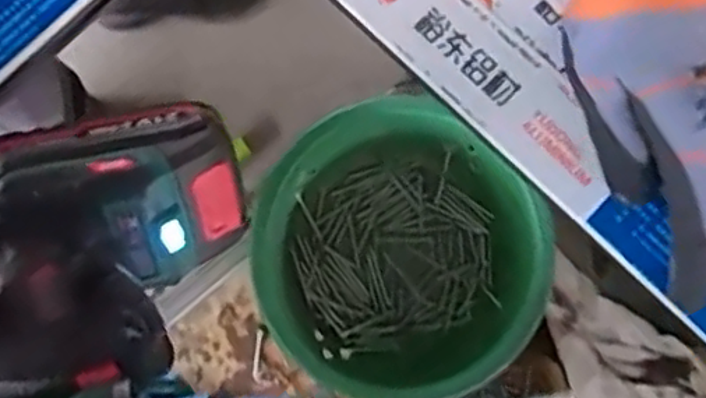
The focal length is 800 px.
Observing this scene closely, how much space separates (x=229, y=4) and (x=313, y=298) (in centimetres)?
73.6

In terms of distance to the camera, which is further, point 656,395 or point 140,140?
point 656,395

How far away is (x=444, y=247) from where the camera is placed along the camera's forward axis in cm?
66.4

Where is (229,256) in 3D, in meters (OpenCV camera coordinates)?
(-0.103, 0.047, 0.664)

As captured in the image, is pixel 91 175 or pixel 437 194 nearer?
pixel 91 175

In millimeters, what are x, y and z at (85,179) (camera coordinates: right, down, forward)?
(-121, -9, 360)

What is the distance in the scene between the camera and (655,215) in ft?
1.23

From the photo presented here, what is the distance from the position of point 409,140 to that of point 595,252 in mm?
182

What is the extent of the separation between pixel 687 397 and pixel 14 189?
1.584ft

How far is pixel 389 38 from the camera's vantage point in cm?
38.7

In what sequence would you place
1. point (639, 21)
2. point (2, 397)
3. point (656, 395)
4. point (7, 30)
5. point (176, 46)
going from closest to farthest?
point (2, 397), point (639, 21), point (7, 30), point (656, 395), point (176, 46)

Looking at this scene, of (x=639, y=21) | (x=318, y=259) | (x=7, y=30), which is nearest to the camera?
(x=639, y=21)

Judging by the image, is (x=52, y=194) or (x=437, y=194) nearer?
(x=52, y=194)

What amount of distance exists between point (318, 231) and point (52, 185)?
31.5cm

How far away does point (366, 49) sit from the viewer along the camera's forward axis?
1251 mm

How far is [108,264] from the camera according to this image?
32.2 centimetres

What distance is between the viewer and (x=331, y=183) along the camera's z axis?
2.166 feet

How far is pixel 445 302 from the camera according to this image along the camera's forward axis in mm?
659

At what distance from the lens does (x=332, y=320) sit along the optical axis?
653 millimetres

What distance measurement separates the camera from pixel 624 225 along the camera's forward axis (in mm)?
375

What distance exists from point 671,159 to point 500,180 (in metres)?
0.28

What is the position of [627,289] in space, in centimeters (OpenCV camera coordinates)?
(22.7, 7.5, 66.6)

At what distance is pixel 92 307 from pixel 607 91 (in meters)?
0.24
